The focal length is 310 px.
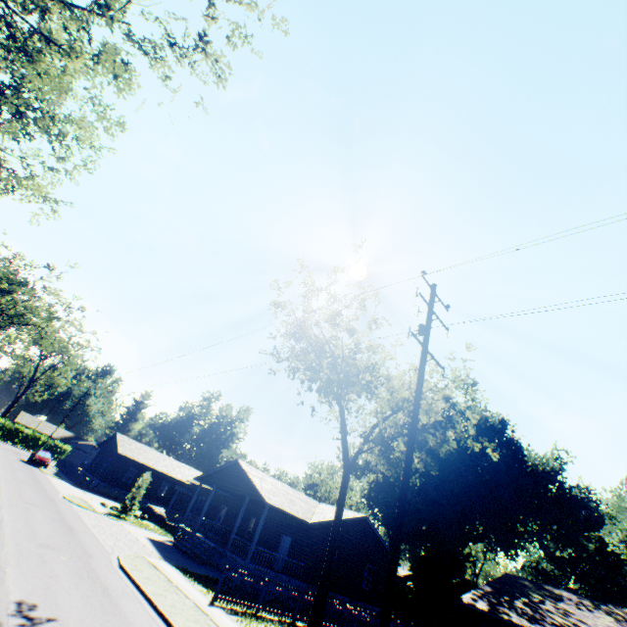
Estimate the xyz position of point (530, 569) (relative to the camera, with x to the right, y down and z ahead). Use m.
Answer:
(46.85, 55.31, 67.69)

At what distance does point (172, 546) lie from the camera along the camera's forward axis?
2259 centimetres

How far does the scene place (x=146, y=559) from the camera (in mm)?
15164

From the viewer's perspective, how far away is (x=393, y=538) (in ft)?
23.6

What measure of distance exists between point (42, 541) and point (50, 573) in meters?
3.64

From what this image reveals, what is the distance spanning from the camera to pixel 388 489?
36.2 m

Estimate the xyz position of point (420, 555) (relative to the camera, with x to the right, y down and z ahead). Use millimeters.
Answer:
(13677, 30913, 39969)

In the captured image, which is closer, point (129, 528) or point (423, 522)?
point (129, 528)

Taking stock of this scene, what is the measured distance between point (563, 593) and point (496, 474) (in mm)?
26000

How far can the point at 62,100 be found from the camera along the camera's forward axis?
11289 mm

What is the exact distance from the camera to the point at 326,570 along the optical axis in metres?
15.5

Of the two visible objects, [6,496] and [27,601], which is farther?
[6,496]

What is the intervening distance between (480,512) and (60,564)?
152 feet

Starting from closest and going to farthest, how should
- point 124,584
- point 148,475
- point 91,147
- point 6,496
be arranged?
point 124,584, point 6,496, point 91,147, point 148,475

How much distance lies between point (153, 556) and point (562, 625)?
19.4 metres

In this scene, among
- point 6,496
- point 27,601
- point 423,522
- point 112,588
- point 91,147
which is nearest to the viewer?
point 27,601

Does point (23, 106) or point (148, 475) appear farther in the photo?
point (148, 475)

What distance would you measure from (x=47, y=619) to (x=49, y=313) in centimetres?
5039

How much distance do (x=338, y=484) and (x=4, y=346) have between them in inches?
2796

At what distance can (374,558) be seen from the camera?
1069 inches

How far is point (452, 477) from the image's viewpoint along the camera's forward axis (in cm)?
3956

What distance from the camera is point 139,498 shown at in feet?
89.2

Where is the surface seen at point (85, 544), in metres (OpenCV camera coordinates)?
(-10.09, 10.22, 13.88)
